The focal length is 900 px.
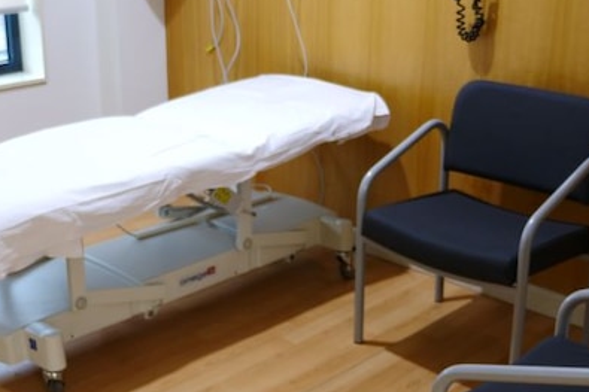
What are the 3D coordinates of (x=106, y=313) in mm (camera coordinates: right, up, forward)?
(-589, -368, 2863)

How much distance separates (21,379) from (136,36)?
195 centimetres

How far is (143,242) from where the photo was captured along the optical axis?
325 cm

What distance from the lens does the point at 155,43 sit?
4.38 m

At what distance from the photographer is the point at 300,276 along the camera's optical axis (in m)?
3.56

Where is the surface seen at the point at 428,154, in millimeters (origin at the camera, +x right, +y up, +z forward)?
(521, 162, 3460)

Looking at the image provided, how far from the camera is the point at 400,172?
3.59 meters

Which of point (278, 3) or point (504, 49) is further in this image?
point (278, 3)

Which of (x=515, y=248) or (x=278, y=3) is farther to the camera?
(x=278, y=3)

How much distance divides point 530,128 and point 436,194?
0.39m

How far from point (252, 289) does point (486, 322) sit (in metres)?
0.88

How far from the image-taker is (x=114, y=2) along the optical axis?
4.16 meters

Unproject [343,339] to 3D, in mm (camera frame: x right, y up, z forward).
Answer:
(169, -485, 3074)

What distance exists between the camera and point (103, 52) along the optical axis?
430 centimetres

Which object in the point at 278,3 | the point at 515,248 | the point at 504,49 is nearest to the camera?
the point at 515,248

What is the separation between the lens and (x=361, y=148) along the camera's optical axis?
3.70 m

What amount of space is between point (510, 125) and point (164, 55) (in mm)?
2061

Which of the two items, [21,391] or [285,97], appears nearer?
[21,391]

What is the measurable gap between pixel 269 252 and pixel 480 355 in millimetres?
854

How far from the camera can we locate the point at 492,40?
3141mm

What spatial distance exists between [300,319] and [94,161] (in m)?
0.97

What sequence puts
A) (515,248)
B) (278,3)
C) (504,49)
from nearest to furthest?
(515,248) → (504,49) → (278,3)

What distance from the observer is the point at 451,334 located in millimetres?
3100
